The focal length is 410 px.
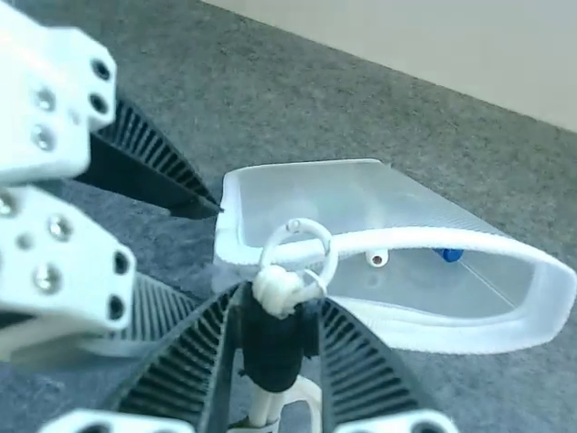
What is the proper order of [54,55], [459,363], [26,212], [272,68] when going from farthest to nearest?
[272,68]
[459,363]
[54,55]
[26,212]

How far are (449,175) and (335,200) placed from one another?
12.7cm

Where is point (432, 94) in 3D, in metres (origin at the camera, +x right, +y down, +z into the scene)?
(0.151, -0.128, 0.431)

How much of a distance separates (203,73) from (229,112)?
6.0cm

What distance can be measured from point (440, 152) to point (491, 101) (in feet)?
0.37

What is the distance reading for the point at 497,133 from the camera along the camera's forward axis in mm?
407

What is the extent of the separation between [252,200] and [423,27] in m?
0.27

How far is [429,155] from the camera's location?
373 millimetres

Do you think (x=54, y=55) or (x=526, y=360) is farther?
(x=526, y=360)

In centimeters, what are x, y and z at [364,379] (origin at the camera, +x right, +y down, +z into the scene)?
(1.6, 3.4, 8.7)

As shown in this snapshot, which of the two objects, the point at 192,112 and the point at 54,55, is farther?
the point at 192,112

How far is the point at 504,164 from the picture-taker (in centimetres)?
38.0

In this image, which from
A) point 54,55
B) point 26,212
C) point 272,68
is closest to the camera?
point 26,212

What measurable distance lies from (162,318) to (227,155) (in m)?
0.24

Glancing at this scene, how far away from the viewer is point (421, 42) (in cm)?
42.0

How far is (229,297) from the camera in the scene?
0.12 metres

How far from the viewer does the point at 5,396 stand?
219mm

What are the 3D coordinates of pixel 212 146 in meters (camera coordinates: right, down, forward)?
(-0.063, -0.059, 0.346)

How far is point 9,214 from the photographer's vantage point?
0.08 m

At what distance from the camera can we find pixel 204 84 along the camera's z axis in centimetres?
39.2

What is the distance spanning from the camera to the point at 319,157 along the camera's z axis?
0.35 meters

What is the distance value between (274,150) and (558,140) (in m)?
0.29

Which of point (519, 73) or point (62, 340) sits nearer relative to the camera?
point (62, 340)
